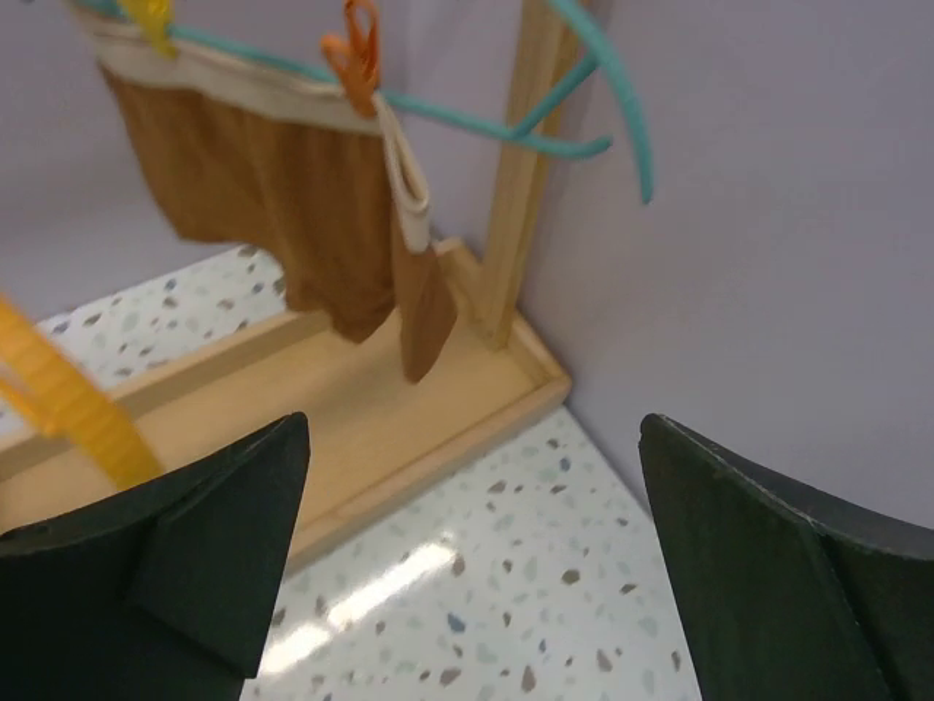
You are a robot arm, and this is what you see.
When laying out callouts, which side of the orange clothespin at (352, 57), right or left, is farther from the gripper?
Left
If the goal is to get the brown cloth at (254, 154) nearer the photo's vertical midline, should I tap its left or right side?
Left
